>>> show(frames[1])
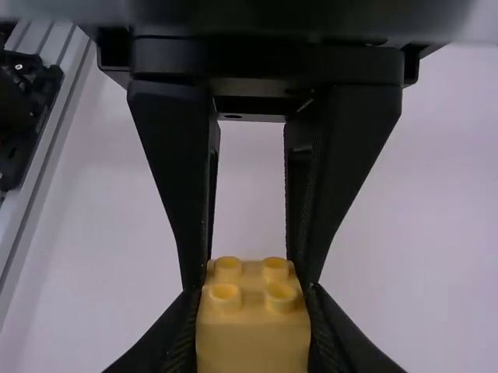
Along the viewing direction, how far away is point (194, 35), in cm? 6.8
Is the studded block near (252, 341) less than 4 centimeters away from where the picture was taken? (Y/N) N
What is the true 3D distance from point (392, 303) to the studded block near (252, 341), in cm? 27.8
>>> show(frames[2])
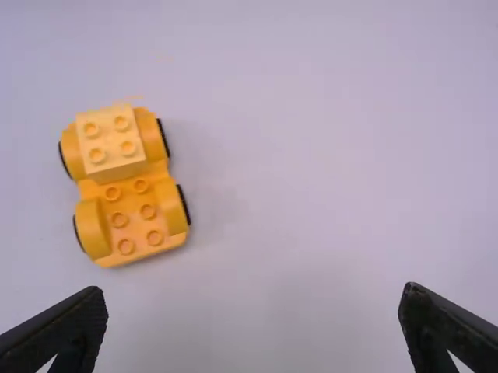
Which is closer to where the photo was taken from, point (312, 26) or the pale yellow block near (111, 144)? pale yellow block near (111, 144)
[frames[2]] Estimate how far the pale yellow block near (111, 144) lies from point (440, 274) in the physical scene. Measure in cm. 23.0
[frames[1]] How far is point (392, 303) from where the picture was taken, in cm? 30.7
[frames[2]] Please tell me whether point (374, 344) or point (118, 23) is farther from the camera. point (118, 23)
